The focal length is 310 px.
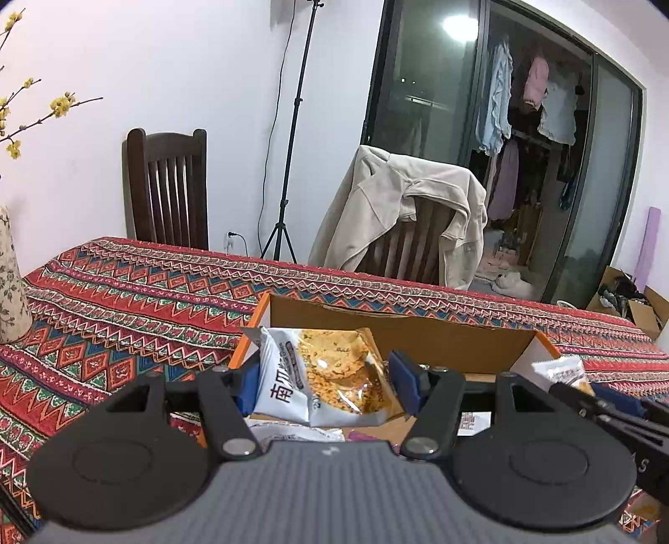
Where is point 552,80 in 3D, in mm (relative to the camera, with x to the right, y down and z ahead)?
(2015, -1812, 1871)

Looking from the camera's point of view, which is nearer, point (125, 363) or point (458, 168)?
point (125, 363)

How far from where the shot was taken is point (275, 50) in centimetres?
129.1

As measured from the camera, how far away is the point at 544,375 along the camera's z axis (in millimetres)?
169

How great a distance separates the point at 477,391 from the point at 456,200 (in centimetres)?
103.8

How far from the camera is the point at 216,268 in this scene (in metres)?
0.496

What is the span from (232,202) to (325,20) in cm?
115.3

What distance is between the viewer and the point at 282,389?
123 mm

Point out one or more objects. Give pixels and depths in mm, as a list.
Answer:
- counter (126,310): 343 mm
- cardboard box (402,331): 323 mm
- cracker packet (322,377): 133 mm

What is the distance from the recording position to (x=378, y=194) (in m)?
1.022

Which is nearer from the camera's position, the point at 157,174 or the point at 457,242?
the point at 157,174

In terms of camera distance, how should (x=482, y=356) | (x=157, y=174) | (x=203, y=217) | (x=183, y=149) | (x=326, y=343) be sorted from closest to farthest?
1. (x=326, y=343)
2. (x=482, y=356)
3. (x=157, y=174)
4. (x=183, y=149)
5. (x=203, y=217)

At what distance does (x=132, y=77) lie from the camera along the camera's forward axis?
0.493 metres

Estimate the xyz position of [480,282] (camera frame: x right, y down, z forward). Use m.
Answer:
(1.387, 0.033, 2.689)

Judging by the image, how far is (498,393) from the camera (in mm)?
80

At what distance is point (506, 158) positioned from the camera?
271.4cm

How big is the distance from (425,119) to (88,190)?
1844 millimetres

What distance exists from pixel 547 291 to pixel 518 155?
5.265ft
